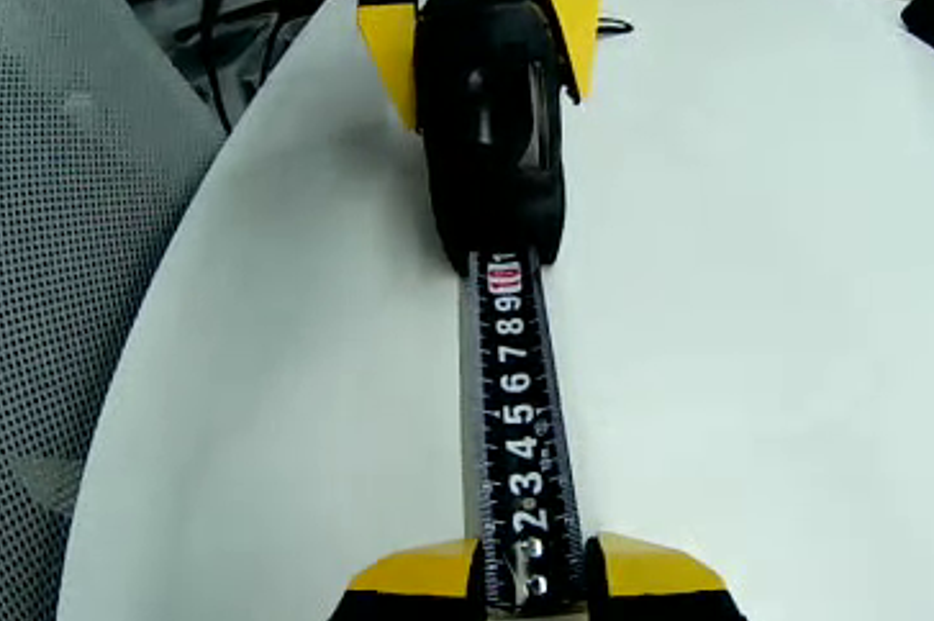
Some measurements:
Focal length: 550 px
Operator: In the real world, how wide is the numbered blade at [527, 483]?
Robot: 0.8in
